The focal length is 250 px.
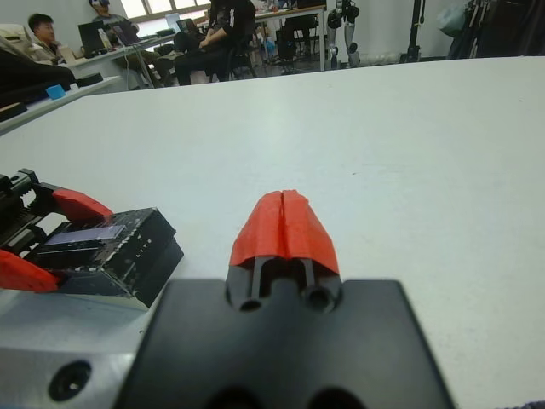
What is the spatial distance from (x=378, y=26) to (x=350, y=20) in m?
0.430

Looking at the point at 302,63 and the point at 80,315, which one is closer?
the point at 80,315

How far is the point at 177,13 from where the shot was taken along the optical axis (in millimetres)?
3224

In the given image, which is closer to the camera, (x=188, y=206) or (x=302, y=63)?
(x=188, y=206)

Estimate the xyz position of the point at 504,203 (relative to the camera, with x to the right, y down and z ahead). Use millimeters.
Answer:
(166, -13, 186)

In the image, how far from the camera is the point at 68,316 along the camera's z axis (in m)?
0.170

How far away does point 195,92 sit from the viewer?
1.948 ft

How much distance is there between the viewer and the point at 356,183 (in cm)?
23.3

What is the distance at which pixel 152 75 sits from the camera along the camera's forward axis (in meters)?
2.719

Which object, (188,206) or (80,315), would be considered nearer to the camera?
(80,315)

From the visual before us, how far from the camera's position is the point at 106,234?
0.162 meters

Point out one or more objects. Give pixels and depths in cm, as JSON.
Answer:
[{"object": "lid", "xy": [120, 243], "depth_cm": 15.1}]

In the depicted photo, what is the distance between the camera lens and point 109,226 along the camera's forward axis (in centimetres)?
16.9

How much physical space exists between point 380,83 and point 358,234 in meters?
0.387

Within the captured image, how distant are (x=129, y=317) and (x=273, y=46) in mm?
3855

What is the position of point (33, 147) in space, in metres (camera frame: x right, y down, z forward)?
(-0.463, -0.137, 0.465)

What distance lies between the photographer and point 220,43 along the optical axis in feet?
7.723

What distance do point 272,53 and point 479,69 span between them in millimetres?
3438
